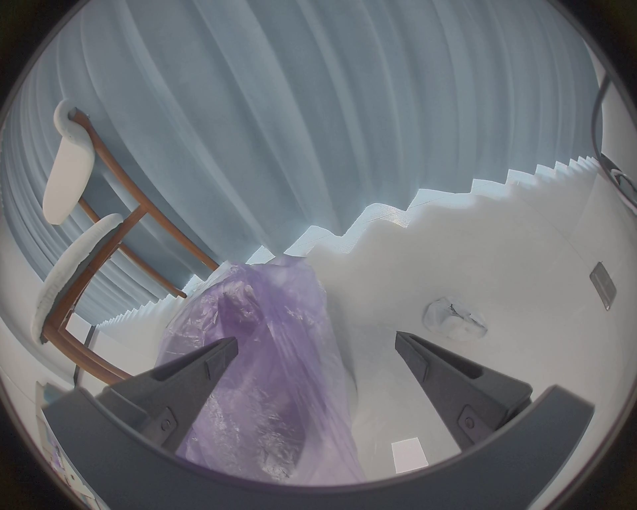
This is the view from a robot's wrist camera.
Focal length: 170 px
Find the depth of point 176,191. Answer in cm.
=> Depth: 37.4 centimetres.
